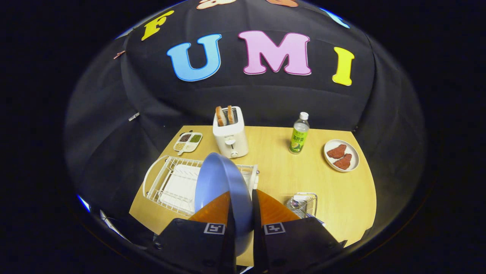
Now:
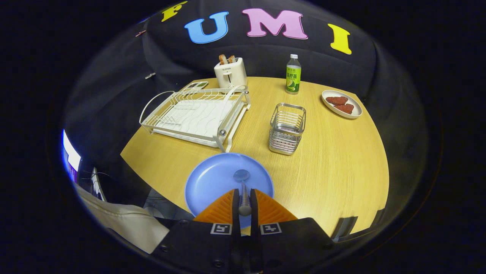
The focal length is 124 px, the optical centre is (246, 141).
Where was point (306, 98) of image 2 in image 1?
[309, 156]
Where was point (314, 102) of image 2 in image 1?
[316, 160]
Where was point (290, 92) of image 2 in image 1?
[294, 153]
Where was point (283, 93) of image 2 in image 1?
[287, 154]
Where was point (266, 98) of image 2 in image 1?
[272, 163]
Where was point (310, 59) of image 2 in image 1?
[309, 98]
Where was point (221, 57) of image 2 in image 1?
[218, 112]
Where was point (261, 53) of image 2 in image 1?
[257, 96]
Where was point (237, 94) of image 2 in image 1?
[240, 157]
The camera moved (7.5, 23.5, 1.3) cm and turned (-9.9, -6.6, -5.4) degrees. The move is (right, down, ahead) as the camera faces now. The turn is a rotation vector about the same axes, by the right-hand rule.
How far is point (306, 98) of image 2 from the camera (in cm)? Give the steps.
Same point in image 1: (309, 156)
Lens distortion: too large to triangulate
Estimated depth: about 46.0 cm
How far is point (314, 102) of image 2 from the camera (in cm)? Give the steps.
Same point in image 1: (316, 160)
Lens distortion: too large to triangulate
Estimated depth: about 43.3 cm
